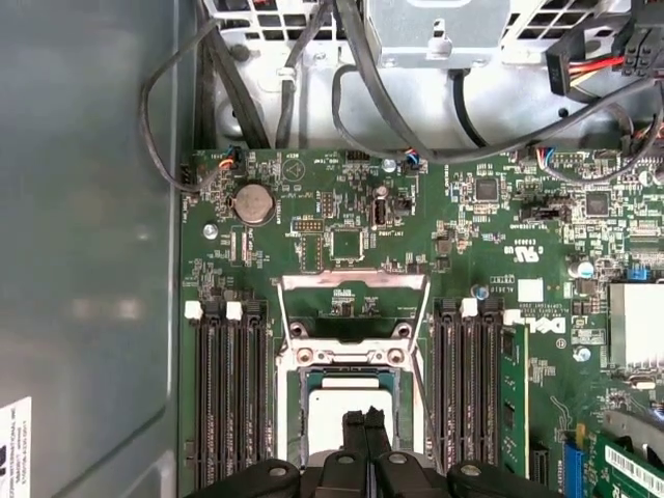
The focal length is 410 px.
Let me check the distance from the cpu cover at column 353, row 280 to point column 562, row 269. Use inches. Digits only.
4.3
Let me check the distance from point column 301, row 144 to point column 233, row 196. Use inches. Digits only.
2.0
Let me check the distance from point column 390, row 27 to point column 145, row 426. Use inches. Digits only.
7.6
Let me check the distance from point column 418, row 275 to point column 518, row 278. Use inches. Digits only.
2.1
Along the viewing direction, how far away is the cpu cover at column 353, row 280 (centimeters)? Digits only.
21.1
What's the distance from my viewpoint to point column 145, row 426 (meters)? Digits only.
0.185
